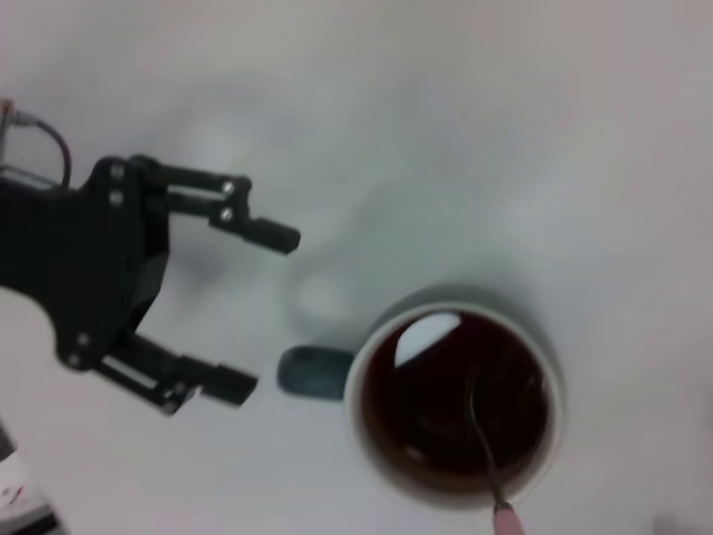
Report the point-to-point distance between the spot at (357, 198) and the spot at (135, 390). (in centimeters) No need to be exact. Answer: About 14 centimetres.
So how far away from us is the spot at (143, 472) in this picture in centimeters? No need to be exact. Answer: About 35 centimetres.
I want to know how far the spot at (164, 232) is from the camera. (in centimeters) No need to be exact. Answer: About 28 centimetres.
Tell me the distance from the viewpoint to the spot at (254, 517). (in centimeters) No need to be exact. Answer: About 34 centimetres.
How far away does the spot at (271, 493) sit from the point where this was shot in centimeters? No need to be exact. Answer: About 34 centimetres.
which one is more distant the spot at (285, 206) or the spot at (135, 390) Answer: The spot at (285, 206).
Checking: how far is the spot at (357, 198) from my camera right now in centimeters? No need to be exact. Answer: About 34 centimetres.
Distance between the spot at (143, 472) and the spot at (254, 517) please
(in centimeters) No need to be exact. Answer: About 6 centimetres.
